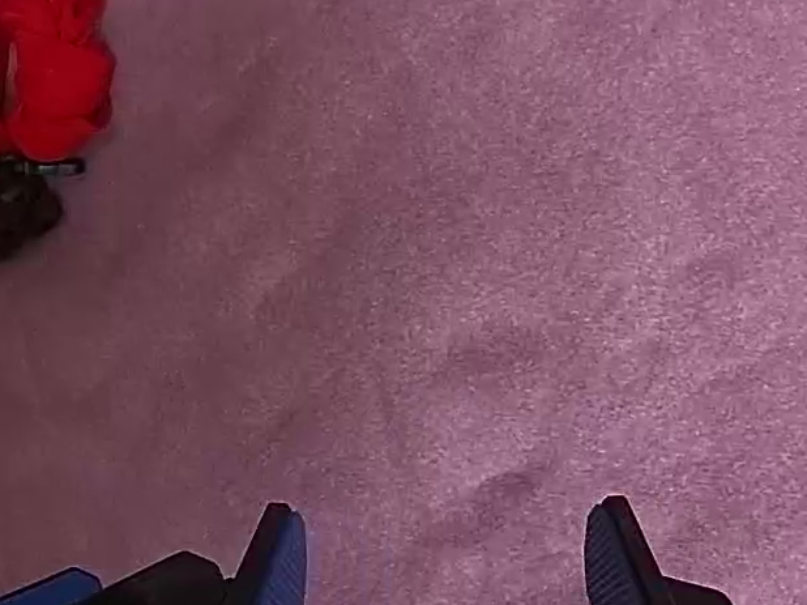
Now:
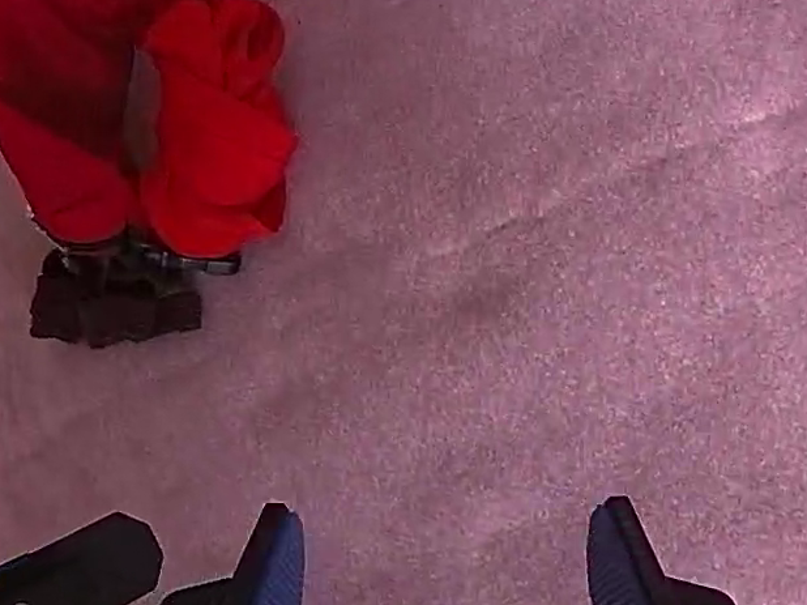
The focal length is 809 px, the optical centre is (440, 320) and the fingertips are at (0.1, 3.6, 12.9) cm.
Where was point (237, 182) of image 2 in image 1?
[71, 97]
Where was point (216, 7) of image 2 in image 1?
out of view
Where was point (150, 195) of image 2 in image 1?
[12, 122]
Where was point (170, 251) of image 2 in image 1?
[29, 160]
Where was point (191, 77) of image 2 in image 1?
[31, 34]
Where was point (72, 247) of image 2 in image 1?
out of view
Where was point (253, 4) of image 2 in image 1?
out of view
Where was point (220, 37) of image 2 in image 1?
[50, 5]
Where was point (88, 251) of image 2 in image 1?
out of view
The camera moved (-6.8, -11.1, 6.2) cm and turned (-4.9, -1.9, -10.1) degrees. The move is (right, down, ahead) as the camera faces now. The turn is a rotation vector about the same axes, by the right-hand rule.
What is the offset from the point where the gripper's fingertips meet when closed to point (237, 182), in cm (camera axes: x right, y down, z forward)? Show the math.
In image 1: (71, 97)
Lens distortion: too large to triangulate
Estimated depth ≈ 26.5 cm
Right of the camera ≈ -6.9 cm
Down from the camera ≈ -4.7 cm
Offset = (right, down, depth) - fingertips = (-6.9, -4.7, 26.5) - (0.1, 3.6, 12.9) = (-7.0, -8.3, 13.6) cm
Would closing now pinch that exact spot? no
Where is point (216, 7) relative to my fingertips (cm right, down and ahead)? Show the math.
In image 1: out of view, so can't triangulate
Estimated depth ≈ 27.1 cm
Right of the camera ≈ -8.2 cm
Down from the camera ≈ -11.4 cm
Offset = (right, down, depth) - fingertips = (-8.2, -11.4, 27.1) - (0.1, 3.6, 12.9) = (-8.3, -15.0, 14.2) cm
Would closing now pinch that exact spot? no
